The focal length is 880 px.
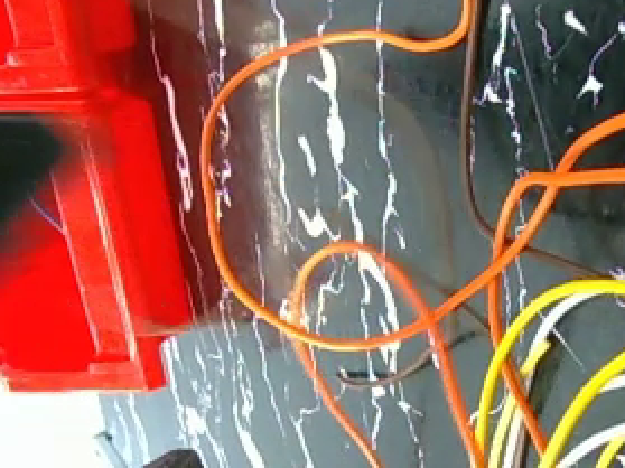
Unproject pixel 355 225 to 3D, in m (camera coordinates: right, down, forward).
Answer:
(0.011, -0.002, 0.234)

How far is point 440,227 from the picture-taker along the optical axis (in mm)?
198

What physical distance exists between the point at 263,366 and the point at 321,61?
0.450 ft

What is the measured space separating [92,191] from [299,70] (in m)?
0.13

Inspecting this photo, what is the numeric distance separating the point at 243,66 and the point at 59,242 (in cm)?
25.6

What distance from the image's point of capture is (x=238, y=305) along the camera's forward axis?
33.7cm

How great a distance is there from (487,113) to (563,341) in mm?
47

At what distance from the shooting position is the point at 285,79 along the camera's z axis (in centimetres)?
25.1

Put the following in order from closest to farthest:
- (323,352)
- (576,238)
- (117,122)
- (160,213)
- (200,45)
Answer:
(576,238)
(323,352)
(200,45)
(117,122)
(160,213)

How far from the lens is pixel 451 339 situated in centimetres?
20.5

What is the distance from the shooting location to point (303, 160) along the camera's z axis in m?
0.25

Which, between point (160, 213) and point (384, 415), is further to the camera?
point (160, 213)

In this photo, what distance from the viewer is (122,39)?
345 mm

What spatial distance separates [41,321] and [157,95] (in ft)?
0.41

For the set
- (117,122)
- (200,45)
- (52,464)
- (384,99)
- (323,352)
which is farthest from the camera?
(52,464)

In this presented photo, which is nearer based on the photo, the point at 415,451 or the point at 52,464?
the point at 415,451

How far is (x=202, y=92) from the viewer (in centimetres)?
31.2

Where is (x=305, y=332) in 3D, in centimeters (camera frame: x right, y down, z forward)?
(-0.2, 3.1, 27.9)

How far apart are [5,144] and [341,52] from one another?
0.08 m

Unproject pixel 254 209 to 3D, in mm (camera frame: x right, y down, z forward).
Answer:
(-18, -7, 297)

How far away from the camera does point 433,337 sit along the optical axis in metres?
0.21

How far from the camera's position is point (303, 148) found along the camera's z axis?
0.25 metres

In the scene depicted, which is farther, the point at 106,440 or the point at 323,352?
the point at 106,440
